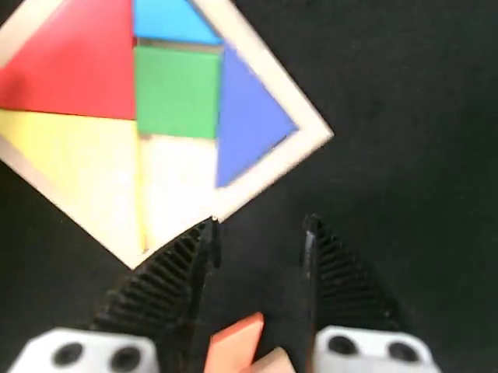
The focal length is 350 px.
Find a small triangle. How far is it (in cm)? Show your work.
Location: (165, 19)
Edge pixels: (134, 17), (206, 22)
Apparent span = √((206 − 134)² + (22 − 17)²) = 72 px
Physical span ≈ 2.8 cm
Distance from the camera = focal length × physical span ÷ apparent span = 350 × 2.8 ÷ 72 = 13.6 cm
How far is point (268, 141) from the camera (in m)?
0.161
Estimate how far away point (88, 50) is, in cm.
14.3
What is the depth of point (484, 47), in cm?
15.1
